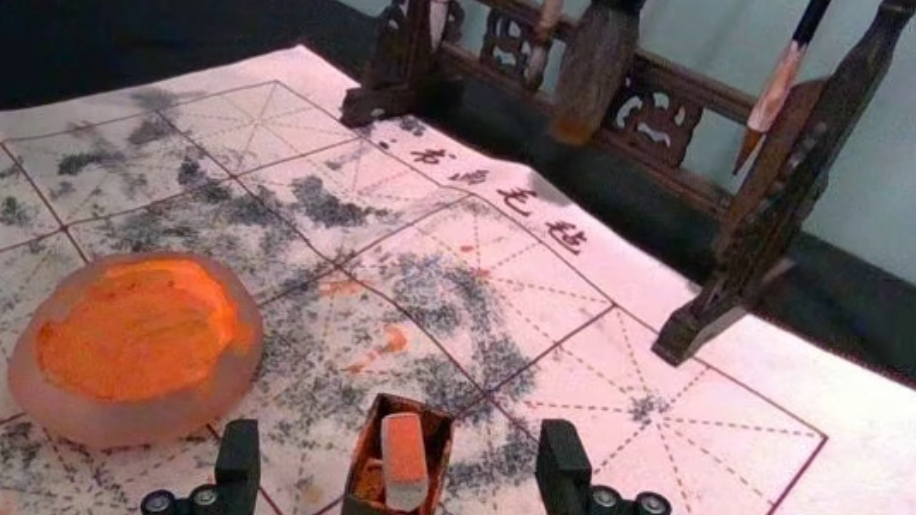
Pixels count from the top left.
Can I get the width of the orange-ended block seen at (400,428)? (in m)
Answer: around 0.011 meters
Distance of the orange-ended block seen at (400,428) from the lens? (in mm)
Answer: around 185 millimeters
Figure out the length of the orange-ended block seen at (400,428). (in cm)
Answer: around 2.6 centimeters
